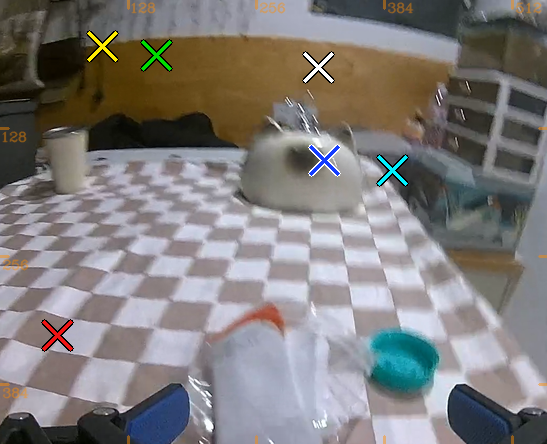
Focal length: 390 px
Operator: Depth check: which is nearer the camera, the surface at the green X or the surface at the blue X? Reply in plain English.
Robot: The surface at the blue X is the nearer one.
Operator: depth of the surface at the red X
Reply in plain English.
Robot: 0.27 metres, roughly.
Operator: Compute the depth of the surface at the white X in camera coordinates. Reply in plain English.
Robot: Close to 1.44 metres.
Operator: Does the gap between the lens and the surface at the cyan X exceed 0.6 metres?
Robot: Yes.
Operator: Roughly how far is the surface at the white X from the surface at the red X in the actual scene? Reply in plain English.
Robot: Straight line: 1.40 metres.
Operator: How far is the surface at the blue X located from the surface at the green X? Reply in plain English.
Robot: It comes to 1.20 metres.
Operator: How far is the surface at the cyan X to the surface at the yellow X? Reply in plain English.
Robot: 1.23 metres or so.
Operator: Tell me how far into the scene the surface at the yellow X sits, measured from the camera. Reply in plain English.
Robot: It's roughly 1.38 metres from the lens.
